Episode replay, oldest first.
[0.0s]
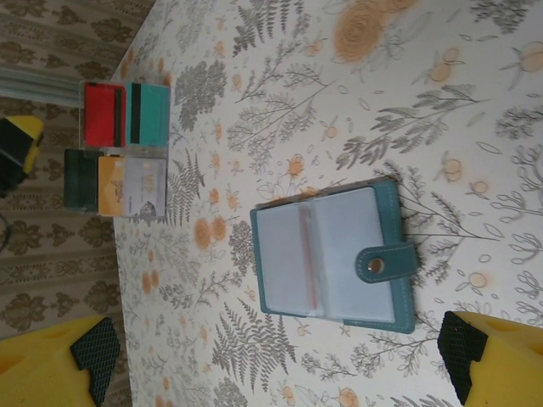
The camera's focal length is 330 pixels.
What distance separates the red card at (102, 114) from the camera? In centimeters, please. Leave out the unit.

48.6

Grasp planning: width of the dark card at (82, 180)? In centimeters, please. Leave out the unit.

4.8

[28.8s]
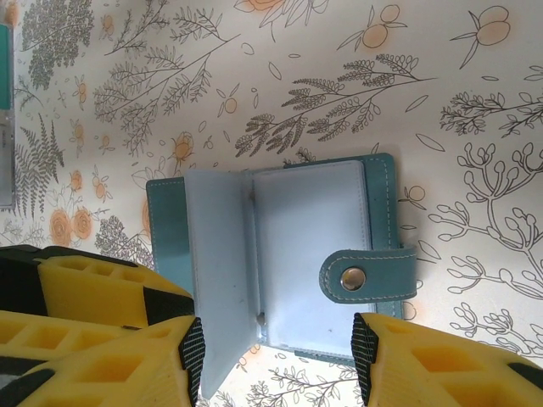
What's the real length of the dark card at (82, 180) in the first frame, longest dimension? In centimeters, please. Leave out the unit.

8.9

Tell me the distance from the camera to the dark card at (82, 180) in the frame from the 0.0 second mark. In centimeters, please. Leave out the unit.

49.5

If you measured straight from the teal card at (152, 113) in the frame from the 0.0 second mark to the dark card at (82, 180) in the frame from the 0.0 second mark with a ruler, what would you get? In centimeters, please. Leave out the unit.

15.0

